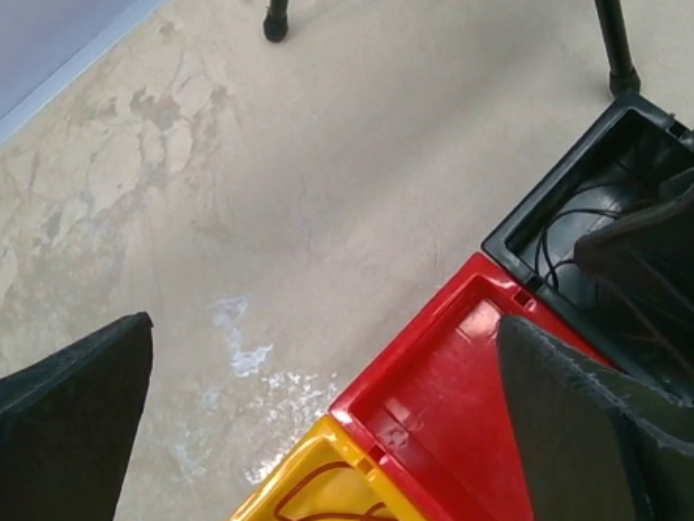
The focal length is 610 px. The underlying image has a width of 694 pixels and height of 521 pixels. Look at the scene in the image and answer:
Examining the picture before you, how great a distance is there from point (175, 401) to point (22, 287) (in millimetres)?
162

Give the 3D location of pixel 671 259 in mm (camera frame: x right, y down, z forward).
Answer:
(107, 0, 199)

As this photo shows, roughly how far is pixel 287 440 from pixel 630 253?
0.903 ft

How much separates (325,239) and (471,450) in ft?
0.555

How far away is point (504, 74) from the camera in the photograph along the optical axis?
419 mm

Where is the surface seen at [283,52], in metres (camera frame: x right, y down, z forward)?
(-0.049, -0.161, 0.462)

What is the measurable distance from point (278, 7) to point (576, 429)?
1.302 ft

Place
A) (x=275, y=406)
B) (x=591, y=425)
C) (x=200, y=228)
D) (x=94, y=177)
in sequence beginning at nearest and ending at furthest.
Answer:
(x=591, y=425)
(x=275, y=406)
(x=200, y=228)
(x=94, y=177)

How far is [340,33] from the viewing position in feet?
1.487

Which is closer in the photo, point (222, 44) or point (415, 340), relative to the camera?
point (415, 340)

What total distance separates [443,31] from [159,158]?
0.777ft

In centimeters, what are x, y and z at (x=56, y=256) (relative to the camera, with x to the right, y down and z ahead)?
(-22.9, -0.4, 48.1)

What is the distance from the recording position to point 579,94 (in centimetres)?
40.5

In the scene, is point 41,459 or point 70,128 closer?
point 41,459

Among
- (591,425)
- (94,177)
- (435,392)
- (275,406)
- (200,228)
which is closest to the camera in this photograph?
(591,425)

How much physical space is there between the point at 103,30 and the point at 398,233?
0.311 metres

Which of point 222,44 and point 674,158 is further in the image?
point 222,44

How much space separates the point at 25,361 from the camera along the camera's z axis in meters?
0.473

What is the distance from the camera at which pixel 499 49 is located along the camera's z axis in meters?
0.422

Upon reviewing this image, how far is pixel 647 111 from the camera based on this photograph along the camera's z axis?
317mm

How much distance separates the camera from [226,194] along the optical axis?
1.492ft

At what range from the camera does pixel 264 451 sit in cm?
41.9

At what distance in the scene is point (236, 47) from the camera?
47.2cm
